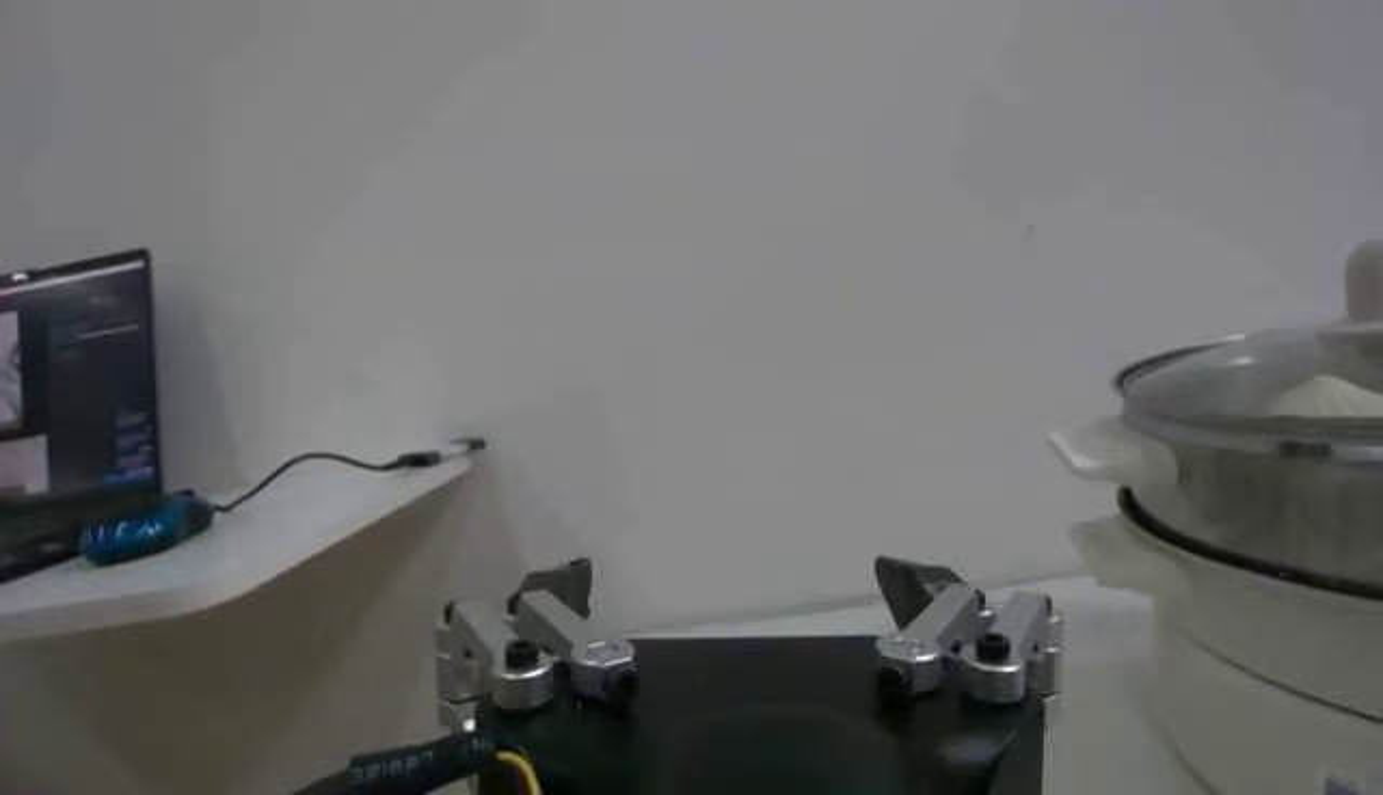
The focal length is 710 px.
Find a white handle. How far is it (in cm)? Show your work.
Position in the image: (1103, 448)
Endpoints: (1048, 438), (1173, 463)
Size in the image = sqrt((1173 - 1048)**2 + (463 - 438)**2) = 127 px
Actual size ~ 6.8 cm
Depth = focal length * actual size / size in the image = 710 * 6.8 / 127 = 38.0 cm
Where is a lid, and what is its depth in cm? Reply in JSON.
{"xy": [1269, 389], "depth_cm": 44.6}
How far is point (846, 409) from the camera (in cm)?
66.9
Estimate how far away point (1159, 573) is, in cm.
36.7
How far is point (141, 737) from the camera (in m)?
0.805
